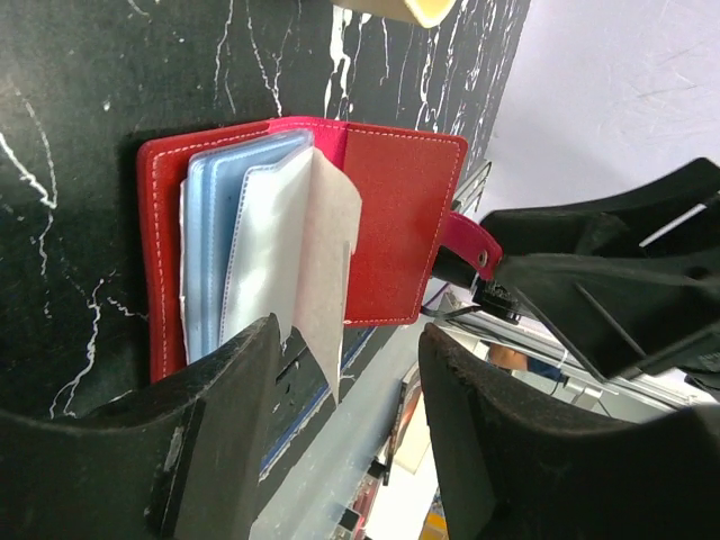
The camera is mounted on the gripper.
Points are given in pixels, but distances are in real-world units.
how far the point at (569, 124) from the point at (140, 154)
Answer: 70.3 cm.
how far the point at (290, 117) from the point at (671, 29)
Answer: 64.6 cm.
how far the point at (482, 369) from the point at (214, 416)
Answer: 5.8 cm.
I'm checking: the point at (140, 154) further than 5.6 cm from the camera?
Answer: Yep.
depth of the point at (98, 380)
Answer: 13.2 cm.
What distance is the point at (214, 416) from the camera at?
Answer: 8.3 cm.
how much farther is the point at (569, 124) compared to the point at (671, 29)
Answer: 9.9 cm.
